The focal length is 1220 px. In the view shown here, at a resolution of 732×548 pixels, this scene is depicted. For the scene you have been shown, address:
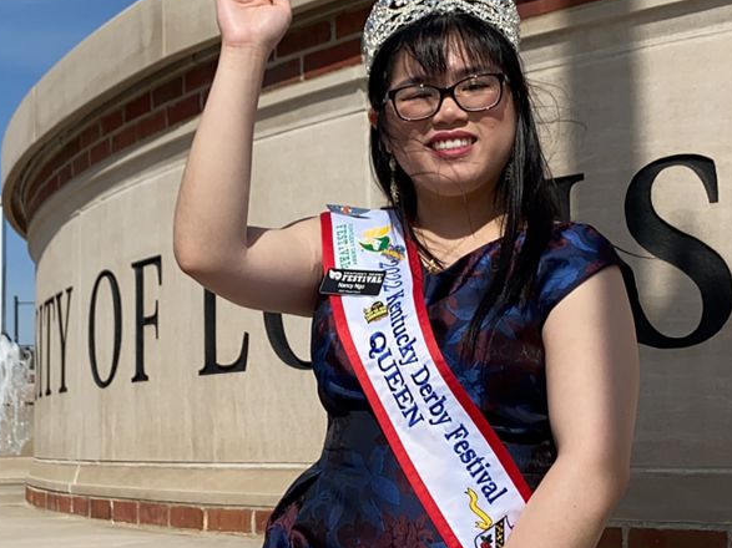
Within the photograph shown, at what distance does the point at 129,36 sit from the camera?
487 cm

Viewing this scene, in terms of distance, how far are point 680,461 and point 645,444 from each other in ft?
0.33

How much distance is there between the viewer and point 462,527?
1664 millimetres

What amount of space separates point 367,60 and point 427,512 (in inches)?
27.3

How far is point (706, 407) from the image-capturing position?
130 inches

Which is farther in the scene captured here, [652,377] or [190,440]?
[190,440]

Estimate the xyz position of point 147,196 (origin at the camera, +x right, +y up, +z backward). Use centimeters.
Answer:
(-89, 32, -493)

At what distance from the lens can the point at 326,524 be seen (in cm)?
178

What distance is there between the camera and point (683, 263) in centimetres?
336

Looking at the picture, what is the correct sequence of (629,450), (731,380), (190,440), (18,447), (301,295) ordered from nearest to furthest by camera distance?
(629,450)
(301,295)
(731,380)
(190,440)
(18,447)

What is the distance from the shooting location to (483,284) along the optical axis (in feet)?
5.85

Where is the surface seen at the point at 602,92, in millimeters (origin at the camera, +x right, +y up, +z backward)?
(671, 515, -3551)

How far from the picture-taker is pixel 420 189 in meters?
1.96

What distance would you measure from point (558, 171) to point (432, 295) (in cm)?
183

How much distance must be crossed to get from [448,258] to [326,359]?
0.84 ft

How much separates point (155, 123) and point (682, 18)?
2.25 m

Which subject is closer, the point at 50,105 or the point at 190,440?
the point at 190,440

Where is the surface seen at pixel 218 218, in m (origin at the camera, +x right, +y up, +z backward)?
(-0.22, 0.08, -1.83)

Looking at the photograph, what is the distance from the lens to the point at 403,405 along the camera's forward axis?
5.66 feet

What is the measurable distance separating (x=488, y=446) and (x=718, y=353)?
178cm

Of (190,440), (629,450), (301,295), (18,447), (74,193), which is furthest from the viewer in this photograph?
(18,447)

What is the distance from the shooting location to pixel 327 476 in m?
1.85

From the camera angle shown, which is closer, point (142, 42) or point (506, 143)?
point (506, 143)
